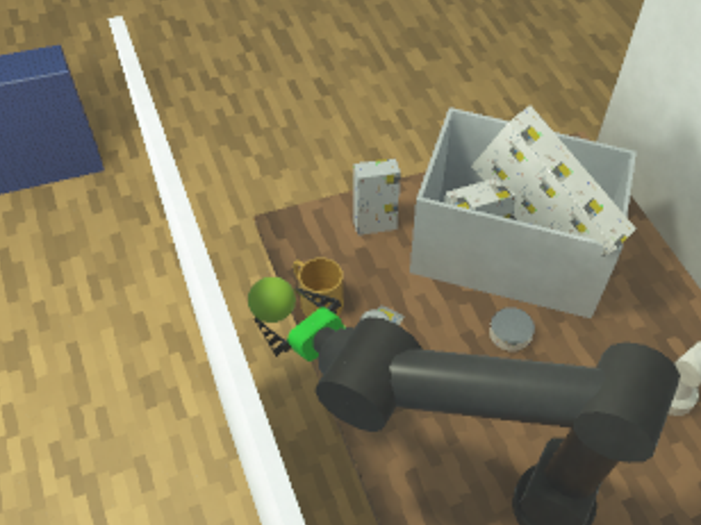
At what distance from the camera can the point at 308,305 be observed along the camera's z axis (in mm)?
1526

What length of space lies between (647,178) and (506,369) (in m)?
0.976

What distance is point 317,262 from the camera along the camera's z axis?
153.4 cm

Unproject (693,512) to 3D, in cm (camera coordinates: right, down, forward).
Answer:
(59.6, 43.5, 130.4)

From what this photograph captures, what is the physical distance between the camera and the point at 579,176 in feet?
4.577

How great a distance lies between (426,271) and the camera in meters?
1.608

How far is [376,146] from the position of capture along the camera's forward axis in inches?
115.77

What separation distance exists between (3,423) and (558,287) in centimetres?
159.2

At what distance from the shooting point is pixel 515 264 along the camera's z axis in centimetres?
150.6

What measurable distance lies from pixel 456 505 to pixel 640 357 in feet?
1.606

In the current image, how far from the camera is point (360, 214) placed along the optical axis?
1.640 meters

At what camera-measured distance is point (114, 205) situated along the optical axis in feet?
9.050

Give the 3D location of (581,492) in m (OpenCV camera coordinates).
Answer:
(0.349, 0.347, 1.152)

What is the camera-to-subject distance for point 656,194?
177.4cm

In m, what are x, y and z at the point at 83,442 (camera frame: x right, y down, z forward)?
(-0.722, 0.492, 2.230)
